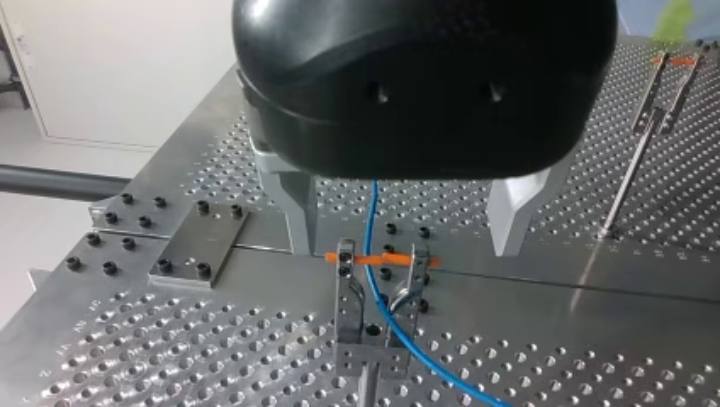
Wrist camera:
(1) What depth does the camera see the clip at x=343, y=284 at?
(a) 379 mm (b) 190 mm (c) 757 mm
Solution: (b) 190 mm
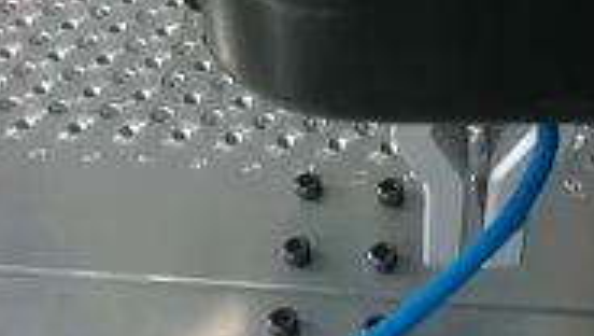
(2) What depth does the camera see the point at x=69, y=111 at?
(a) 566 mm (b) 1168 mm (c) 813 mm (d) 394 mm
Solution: (d) 394 mm
